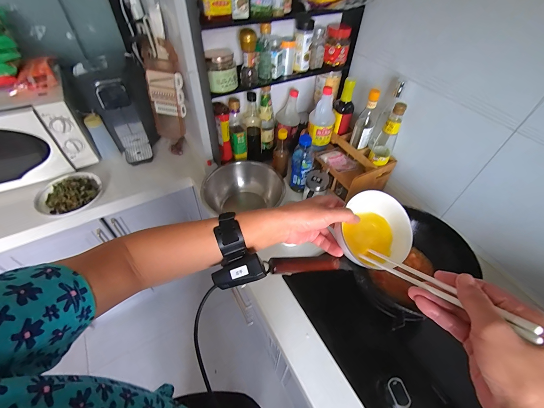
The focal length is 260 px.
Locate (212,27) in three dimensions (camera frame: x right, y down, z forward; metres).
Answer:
(-0.141, -0.417, 0.607)

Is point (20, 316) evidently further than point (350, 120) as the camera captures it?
No

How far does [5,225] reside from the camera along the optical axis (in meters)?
0.918

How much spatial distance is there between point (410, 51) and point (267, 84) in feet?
1.449

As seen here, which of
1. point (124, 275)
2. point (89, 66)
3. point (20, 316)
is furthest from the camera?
point (89, 66)

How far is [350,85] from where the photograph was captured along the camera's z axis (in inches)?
32.31

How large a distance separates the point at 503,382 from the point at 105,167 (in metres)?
1.125

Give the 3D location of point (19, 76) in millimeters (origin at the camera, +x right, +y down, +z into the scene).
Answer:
(-804, -405, 813)

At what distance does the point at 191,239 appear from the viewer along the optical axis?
342 millimetres

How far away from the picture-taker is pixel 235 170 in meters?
0.858

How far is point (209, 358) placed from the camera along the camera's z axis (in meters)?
1.330

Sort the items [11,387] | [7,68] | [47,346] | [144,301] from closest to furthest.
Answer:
[11,387] < [47,346] < [7,68] < [144,301]

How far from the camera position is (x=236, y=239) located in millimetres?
347

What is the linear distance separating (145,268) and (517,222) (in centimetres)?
90.8

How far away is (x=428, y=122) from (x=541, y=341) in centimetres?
78.5

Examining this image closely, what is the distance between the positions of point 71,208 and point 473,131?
1.245 m

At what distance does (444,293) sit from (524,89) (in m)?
0.709

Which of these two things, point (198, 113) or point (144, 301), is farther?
point (144, 301)

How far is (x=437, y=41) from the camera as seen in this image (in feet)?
2.394

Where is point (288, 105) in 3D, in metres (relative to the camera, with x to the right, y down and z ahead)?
(0.058, -0.344, 0.900)

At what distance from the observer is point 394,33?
0.759 meters

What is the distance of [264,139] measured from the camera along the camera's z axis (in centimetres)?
92.0

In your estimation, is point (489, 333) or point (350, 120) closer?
point (489, 333)
